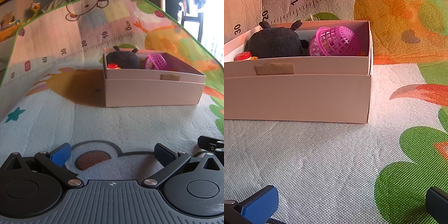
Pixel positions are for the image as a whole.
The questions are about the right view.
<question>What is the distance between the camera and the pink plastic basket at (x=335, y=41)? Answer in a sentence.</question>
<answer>The depth is 29.5 centimetres.</answer>
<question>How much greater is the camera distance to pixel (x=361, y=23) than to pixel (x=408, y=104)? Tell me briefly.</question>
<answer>8.3 centimetres, approximately.</answer>
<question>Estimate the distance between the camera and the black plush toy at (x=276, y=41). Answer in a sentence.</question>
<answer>The black plush toy at (x=276, y=41) sits about 29.6 centimetres away.</answer>
